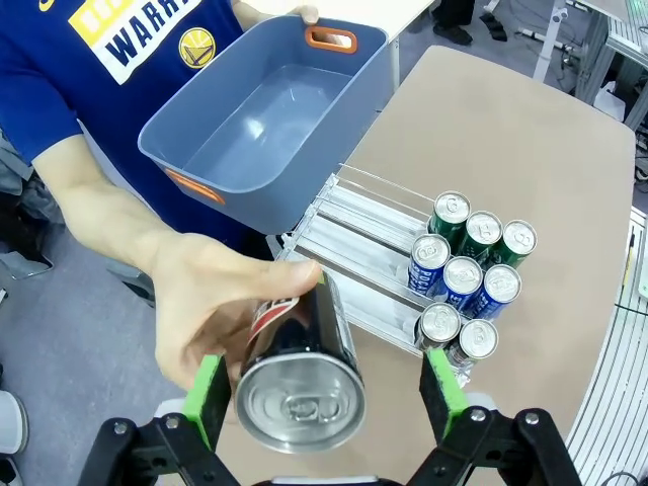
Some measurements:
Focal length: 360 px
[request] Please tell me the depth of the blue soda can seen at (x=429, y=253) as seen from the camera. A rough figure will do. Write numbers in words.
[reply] Four hundred sixty-seven millimetres
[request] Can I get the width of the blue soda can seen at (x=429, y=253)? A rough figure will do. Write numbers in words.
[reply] Forty-four millimetres
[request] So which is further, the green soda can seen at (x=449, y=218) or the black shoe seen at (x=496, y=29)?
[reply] The black shoe
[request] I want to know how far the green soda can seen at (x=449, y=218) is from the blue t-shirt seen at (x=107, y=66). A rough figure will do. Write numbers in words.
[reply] Five hundred one millimetres
